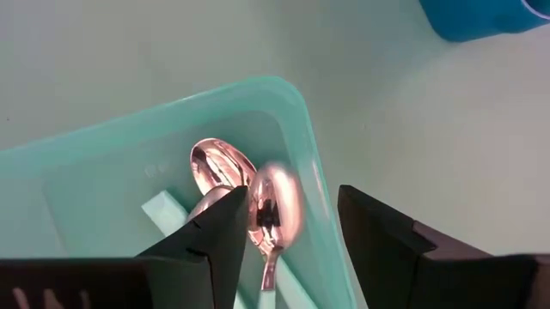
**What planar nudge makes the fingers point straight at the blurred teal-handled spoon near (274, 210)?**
Left: 1.0 cm, down: 3.9 cm

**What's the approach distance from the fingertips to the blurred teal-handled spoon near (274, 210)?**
5.5 cm

